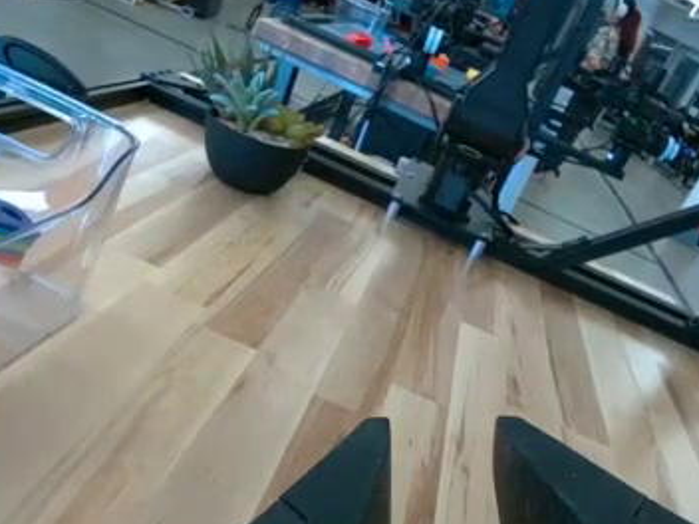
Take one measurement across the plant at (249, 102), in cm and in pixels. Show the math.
Physical size ~ 5.8 cm
Opposite edges: (213, 102), (277, 102)
Size in pixels = 277 - 213 = 64 px
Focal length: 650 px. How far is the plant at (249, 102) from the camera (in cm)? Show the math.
Depth = focal length * physical size / size in pixels = 650 * 5.8 / 64 = 58.9 cm
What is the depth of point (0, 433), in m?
0.284
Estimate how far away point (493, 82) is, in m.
0.664
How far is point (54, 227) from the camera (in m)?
0.322
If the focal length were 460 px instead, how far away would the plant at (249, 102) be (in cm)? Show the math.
Depth = focal length * physical size / size in pixels = 460 * 5.8 / 64 = 41.7 cm
